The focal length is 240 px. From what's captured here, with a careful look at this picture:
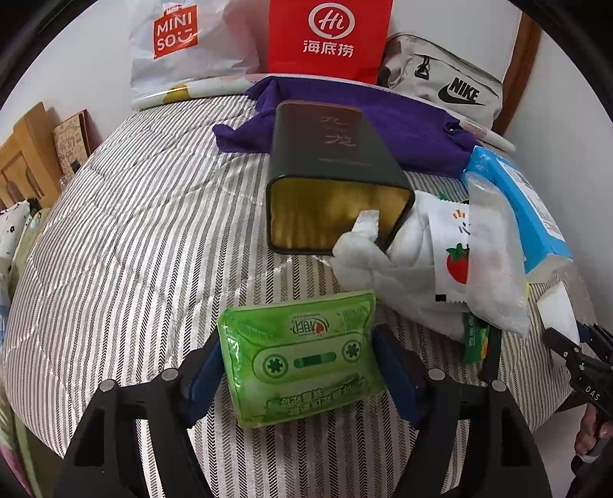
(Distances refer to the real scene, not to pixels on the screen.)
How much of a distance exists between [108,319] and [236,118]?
0.912 ft

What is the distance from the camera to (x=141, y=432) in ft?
0.274

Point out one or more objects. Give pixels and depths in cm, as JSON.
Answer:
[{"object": "green tissue pack", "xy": [303, 356], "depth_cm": 8.7}, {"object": "striped bed", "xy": [134, 249], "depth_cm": 14.4}]

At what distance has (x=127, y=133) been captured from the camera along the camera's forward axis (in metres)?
0.246

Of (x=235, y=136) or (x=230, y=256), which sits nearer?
(x=230, y=256)

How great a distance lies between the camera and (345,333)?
9.3cm

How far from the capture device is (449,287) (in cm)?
10.2

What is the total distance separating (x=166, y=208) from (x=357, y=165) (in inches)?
5.96

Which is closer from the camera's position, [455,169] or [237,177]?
[237,177]

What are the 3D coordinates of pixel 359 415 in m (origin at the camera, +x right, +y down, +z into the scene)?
(0.031, 0.080, 0.105)

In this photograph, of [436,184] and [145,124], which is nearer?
[436,184]

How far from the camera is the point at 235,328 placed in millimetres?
86

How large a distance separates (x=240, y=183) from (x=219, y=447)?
7.58 inches

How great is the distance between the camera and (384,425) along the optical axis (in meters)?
0.102

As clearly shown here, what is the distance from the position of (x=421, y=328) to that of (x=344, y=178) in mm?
103

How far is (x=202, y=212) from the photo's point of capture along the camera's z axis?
0.550ft

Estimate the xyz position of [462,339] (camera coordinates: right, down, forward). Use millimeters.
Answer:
(97, 45, 114)

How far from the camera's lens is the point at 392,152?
205 millimetres
